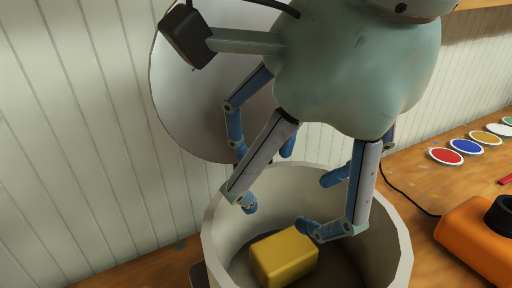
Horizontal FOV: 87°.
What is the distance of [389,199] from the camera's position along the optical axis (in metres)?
0.665

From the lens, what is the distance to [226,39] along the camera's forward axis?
0.132 metres

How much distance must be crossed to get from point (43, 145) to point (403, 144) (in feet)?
2.934

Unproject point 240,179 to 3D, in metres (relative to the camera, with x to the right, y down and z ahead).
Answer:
(-0.010, 0.023, 0.171)

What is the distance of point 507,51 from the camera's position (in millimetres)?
883

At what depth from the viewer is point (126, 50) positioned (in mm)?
364

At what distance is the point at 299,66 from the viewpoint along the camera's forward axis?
5.08 inches

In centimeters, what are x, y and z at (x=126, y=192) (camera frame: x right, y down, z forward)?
(-22.4, 8.4, 46.5)

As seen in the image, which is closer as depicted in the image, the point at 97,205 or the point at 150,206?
the point at 97,205

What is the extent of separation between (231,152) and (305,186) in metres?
0.114

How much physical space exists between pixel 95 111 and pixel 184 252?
32.5 centimetres

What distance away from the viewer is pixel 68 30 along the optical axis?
0.325m

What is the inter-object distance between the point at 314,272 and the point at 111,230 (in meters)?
0.365

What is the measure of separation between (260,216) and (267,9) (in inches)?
10.31

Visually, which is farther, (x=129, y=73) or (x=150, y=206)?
(x=150, y=206)

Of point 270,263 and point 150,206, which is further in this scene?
point 150,206

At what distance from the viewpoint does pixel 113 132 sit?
1.335 ft

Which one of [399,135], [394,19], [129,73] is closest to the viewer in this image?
[394,19]

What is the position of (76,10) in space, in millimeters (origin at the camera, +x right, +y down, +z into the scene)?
(-213, -158, 319)

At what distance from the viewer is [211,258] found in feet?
0.767

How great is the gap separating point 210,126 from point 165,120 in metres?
0.048

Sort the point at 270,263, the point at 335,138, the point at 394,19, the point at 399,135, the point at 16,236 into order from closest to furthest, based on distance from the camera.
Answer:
1. the point at 394,19
2. the point at 270,263
3. the point at 16,236
4. the point at 335,138
5. the point at 399,135

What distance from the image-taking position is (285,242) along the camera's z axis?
0.338 meters
